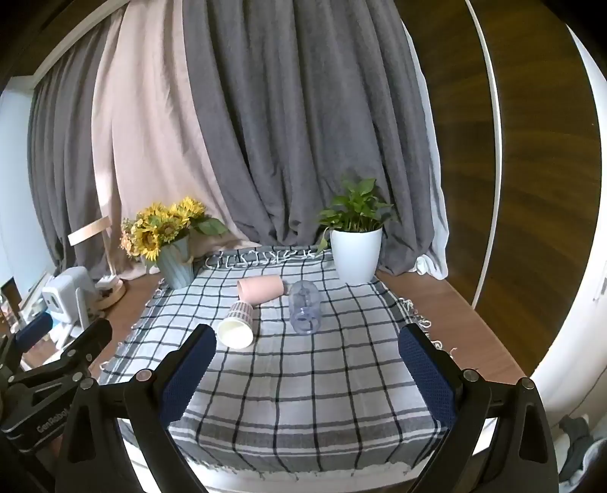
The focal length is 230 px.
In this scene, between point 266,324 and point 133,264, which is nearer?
point 266,324

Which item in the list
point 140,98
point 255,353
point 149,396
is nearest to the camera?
point 149,396

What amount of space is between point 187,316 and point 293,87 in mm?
675

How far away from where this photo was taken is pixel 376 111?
515mm

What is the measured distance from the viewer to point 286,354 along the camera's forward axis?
0.422 meters

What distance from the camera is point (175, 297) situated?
2.063 feet

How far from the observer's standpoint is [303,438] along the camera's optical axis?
0.861 feet

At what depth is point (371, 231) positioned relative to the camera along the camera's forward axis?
561 millimetres

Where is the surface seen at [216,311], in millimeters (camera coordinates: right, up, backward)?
(-229, -130, -561)

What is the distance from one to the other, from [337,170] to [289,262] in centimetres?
33.1

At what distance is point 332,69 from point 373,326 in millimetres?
677

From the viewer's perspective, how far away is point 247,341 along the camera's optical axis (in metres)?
0.436

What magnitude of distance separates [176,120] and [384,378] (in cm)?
87.7

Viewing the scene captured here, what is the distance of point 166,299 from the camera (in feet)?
2.037

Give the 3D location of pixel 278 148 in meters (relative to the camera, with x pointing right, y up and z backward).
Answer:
(-0.084, 0.346, -0.658)

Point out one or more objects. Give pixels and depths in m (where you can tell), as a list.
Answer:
- pink cup (261,289): 0.560 m
- clear plastic cup (304,307)

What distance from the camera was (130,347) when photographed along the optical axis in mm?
423

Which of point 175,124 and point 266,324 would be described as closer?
point 266,324
